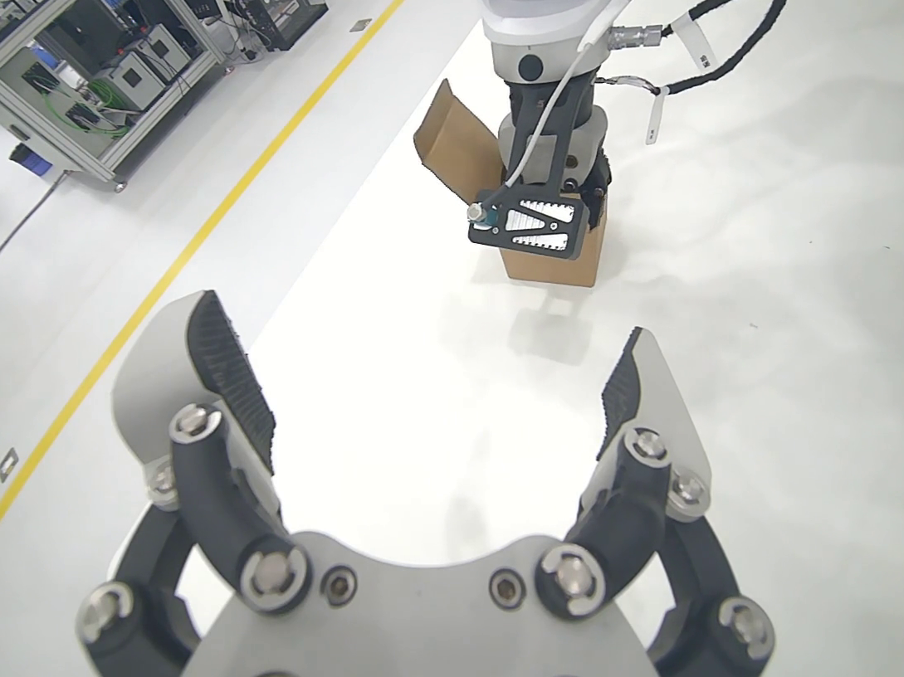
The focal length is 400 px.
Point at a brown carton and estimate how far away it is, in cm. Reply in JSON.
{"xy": [471, 145], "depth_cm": 32.1}
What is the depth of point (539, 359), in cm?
35.4
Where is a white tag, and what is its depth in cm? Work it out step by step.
Location: (686, 26)
Opposite edges: (679, 17), (712, 66)
Span in the image = sqrt((712 - 679)^2 + (66 - 17)^2) = 59 px
Actual span: about 3.4 cm
Depth = focal length * actual span / span in the image = 400 * 3.4 / 59 = 23.1 cm
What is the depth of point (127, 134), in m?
2.313
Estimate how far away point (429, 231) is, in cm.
47.2
